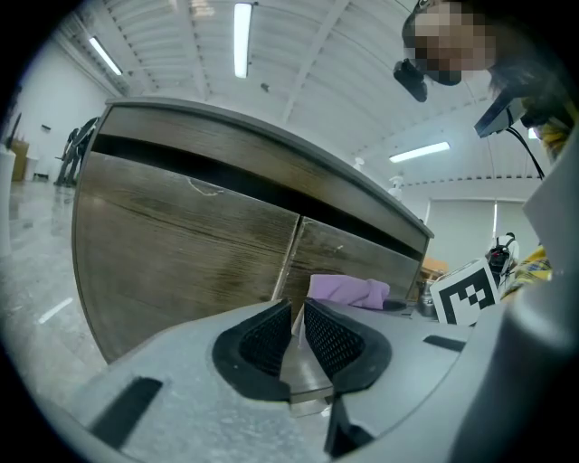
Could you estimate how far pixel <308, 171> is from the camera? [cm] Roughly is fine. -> 17 centimeters
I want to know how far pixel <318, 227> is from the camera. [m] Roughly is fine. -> 0.19 meters
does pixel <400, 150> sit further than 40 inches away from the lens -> Yes
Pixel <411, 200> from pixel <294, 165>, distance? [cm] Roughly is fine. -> 462 centimeters
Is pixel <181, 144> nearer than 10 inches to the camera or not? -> Yes
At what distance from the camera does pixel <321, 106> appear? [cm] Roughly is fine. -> 196 centimeters
